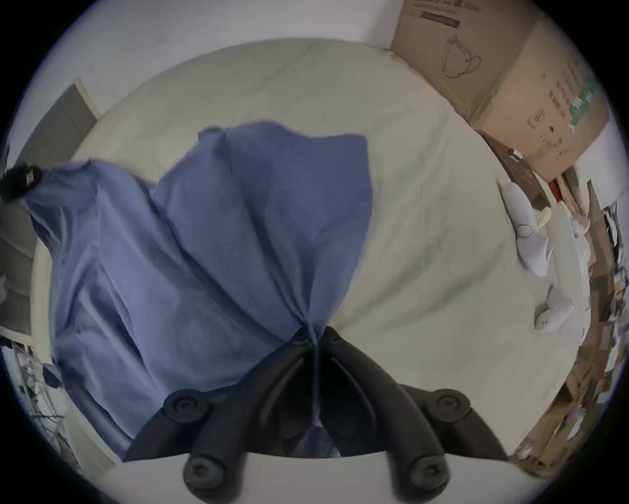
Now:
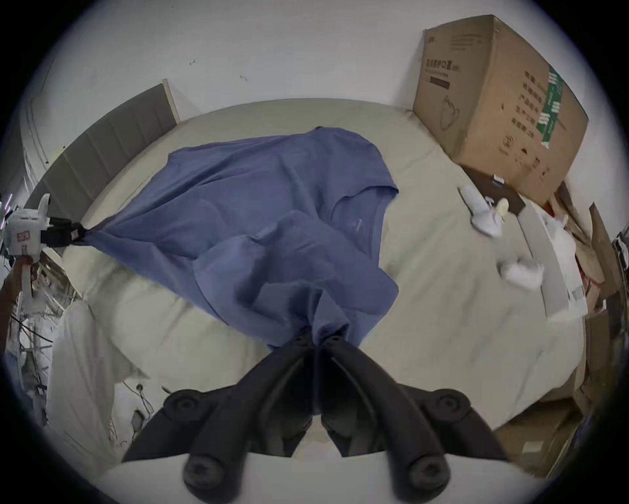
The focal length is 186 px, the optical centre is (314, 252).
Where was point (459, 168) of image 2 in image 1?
[483, 141]
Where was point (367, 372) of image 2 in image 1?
on the gripper
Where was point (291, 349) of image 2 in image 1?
on the gripper
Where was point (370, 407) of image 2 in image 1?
on the gripper
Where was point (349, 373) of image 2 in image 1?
on the gripper
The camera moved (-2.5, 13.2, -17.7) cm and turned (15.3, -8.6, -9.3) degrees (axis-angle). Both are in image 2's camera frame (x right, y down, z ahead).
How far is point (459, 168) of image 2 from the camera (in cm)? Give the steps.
Same point in image 1: (483, 141)
Lens distortion: too large to triangulate
Depth ≈ 37.2 cm
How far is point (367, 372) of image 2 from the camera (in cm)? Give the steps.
Same point in image 1: it moves with the camera, so can't triangulate
Depth ≈ 6.4 cm
